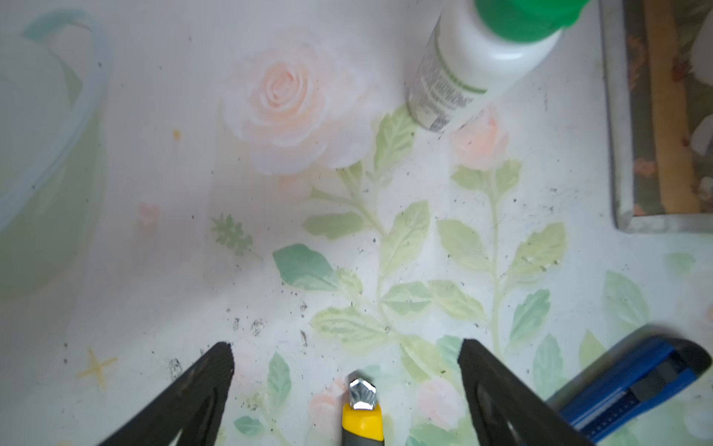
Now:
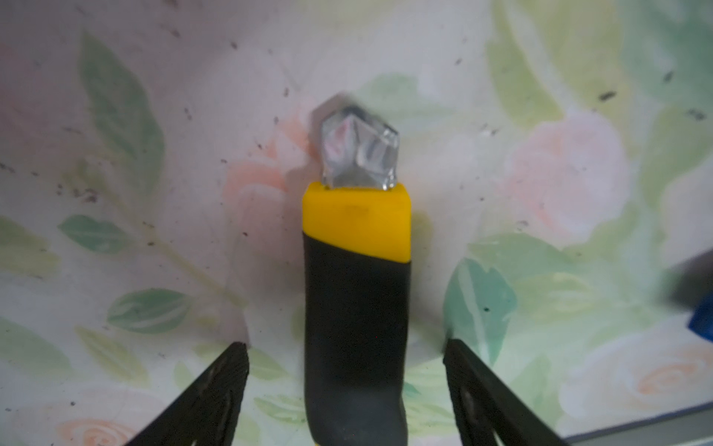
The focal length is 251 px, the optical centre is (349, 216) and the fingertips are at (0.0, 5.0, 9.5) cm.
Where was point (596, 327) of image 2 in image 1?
out of view
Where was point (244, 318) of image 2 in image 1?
out of view
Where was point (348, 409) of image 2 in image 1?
out of view
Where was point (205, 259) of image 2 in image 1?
[294, 438]
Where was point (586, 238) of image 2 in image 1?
[457, 426]
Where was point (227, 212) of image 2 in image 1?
[308, 414]
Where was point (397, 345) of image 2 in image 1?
out of view
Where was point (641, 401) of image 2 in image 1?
out of view
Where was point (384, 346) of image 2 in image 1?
out of view
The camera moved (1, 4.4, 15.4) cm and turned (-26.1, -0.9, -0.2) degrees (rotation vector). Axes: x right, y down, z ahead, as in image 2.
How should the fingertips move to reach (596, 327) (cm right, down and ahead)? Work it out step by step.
In image 1: out of view, so can't triangulate
Depth ≈ 9.2 cm
Right of the camera ≈ 9.1 cm
Down from the camera ≈ 3.8 cm
Offset = (right, down, depth) − fingertips = (9.1, 3.8, 9.2) − (0.0, 5.0, 9.5) = (9.1, -1.2, -0.3) cm
Between the fingers? no
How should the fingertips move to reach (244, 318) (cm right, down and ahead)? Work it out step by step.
In image 1: out of view, so can't triangulate
Depth ≈ 9.5 cm
Right of the camera ≈ -3.9 cm
Down from the camera ≈ 3.6 cm
Offset = (right, down, depth) − fingertips = (-3.9, 3.6, 9.5) − (0.0, 5.0, 9.5) = (-3.9, -1.4, 0.0) cm
Between the fingers? maybe
